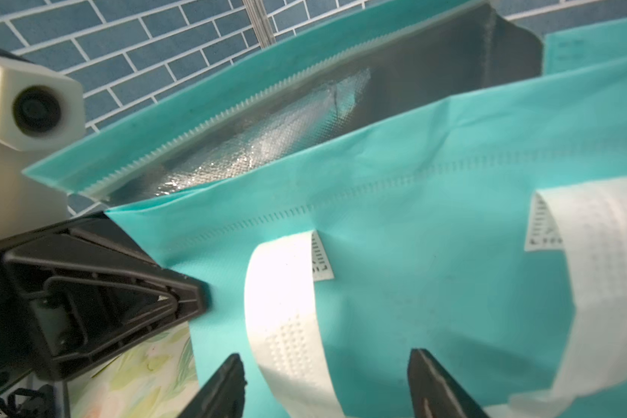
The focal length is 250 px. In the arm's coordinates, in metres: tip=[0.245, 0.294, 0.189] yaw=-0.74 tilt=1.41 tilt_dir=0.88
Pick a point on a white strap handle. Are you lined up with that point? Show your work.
White strap handle: pixel (616, 218)
Where the gripper would land if lowered straight down: (323, 361)
Offset right in the picture ≈ 0.090 m
Offset up in the picture ≈ 0.007 m
Picture right, in the arm's axes = (cos(yaw), sin(yaw)) = (cos(-0.74), sin(-0.74)) = (0.738, -0.674)
Picture up, in the arm's axes = (-sin(yaw), cos(yaw)) = (0.674, 0.738)
Move = offset right × picture right + offset up × picture up = 0.090 × (0.738, -0.674) + 0.007 × (0.674, 0.738) = (0.071, -0.055) m
Goal = tip + move = (0.245, 0.294) + (0.071, -0.055) = (0.316, 0.239) m
Length of the move = √(0.071² + (-0.055)²) = 0.090 m
Lined up (within 0.02 m)? 0.090 ≥ 0.02, so no
